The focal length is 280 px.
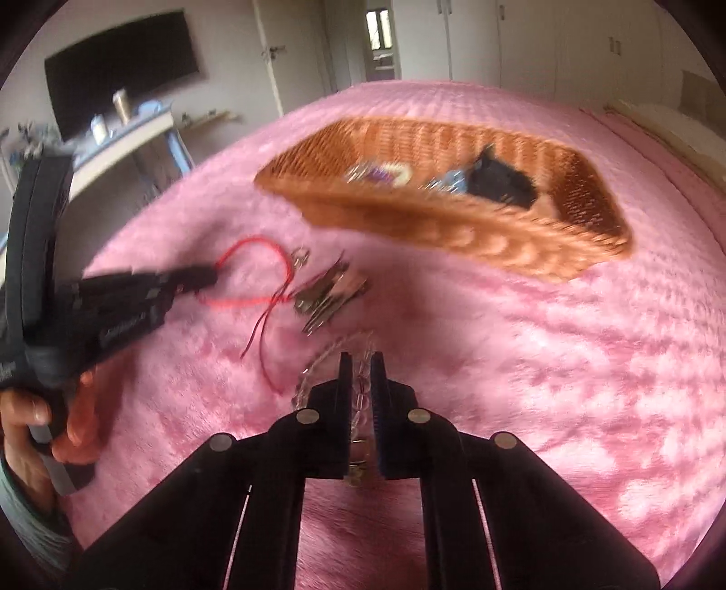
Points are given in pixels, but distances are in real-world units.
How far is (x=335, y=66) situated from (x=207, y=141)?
2555 millimetres

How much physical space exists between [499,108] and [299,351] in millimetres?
777

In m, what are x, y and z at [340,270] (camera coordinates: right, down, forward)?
(-0.016, -0.018, 0.199)

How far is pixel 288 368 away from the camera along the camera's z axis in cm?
15.2

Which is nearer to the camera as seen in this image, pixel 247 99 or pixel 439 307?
pixel 439 307

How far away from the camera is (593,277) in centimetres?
16.7

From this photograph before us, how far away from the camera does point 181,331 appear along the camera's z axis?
178mm

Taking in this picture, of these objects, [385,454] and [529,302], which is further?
[529,302]

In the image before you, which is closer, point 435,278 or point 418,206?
point 418,206

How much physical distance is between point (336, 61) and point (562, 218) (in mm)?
3994

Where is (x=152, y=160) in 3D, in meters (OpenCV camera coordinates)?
(-1.175, -0.754, 1.101)

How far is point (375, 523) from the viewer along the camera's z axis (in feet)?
0.305

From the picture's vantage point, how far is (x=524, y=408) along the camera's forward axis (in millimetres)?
118

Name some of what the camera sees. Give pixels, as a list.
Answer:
- clear bead bracelet [318, 372]

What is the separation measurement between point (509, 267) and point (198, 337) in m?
0.228

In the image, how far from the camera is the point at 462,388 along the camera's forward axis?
13.3 centimetres

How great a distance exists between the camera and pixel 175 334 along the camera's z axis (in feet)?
0.582

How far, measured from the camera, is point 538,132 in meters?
0.409
